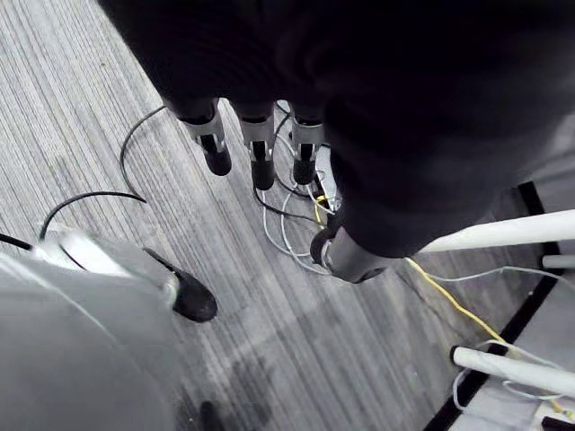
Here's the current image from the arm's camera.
1. Point to the floor, then give the depth in inches.
(108, 108), 22.8 inches
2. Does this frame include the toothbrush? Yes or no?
no
